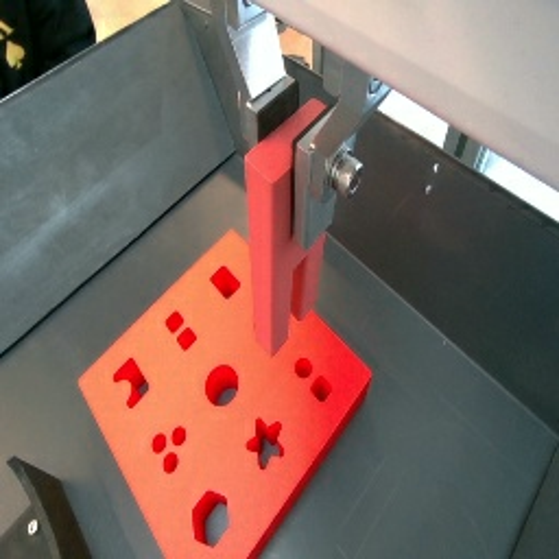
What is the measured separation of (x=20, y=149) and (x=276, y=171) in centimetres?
49.8

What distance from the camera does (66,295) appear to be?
48.0cm

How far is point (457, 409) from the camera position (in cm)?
37.8

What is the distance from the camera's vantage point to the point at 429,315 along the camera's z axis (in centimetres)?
42.5

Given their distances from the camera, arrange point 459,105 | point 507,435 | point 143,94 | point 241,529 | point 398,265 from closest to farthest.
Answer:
1. point 459,105
2. point 241,529
3. point 507,435
4. point 398,265
5. point 143,94

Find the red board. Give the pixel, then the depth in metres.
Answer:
[164,448], 0.350 metres

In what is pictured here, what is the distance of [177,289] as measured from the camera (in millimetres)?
418

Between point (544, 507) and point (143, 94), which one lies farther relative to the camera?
point (143, 94)

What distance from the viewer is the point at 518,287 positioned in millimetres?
333

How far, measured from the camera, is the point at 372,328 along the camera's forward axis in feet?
1.41

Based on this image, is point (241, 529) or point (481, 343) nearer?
point (241, 529)

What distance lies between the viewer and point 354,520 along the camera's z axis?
33.8cm

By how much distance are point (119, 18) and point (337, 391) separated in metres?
1.47

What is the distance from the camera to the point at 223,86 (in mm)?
561

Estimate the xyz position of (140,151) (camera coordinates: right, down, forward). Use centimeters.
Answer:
(-20.5, -14.9, 52.6)

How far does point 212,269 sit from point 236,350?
0.304ft

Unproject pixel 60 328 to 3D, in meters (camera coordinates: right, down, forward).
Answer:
(-0.292, 0.051, 0.462)
